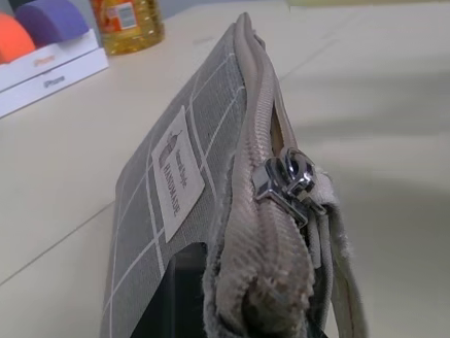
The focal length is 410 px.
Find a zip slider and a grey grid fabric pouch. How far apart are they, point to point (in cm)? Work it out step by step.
Zip slider: at (285, 179), depth ≈ 6.9 cm
Grey grid fabric pouch: at (263, 264), depth ≈ 5.8 cm
Offset across the image ≈ 1.5 cm
Depth offset = 6.9 − 5.8 = 1.1 cm
Straight-line distance = √(offset across the image² + depth offset²) = √(1.5² + 1.1²) = 1.9 cm
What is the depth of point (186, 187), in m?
0.138
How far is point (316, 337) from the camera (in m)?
0.068
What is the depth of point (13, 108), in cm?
50.6
